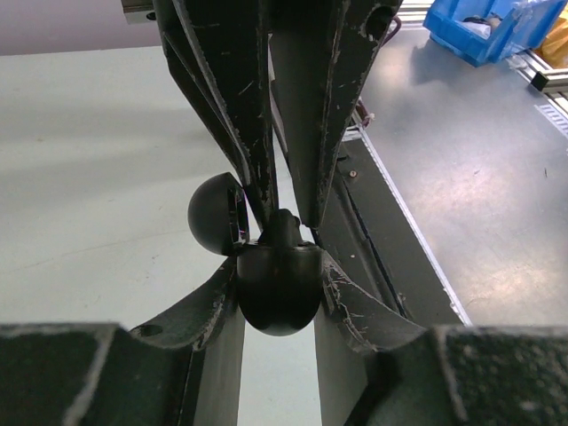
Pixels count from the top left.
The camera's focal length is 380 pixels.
Pick the nearer of point (61, 77) and point (224, 226).
Point (224, 226)
What depth would a depth sensor at the camera report for point (376, 123)?
599 mm
From where this photo was taken, how far away is point (109, 150)?
528 mm
What distance separates point (547, 191) from the camera?
534 mm
Please report the distance between the lens and point (514, 186).
534 mm
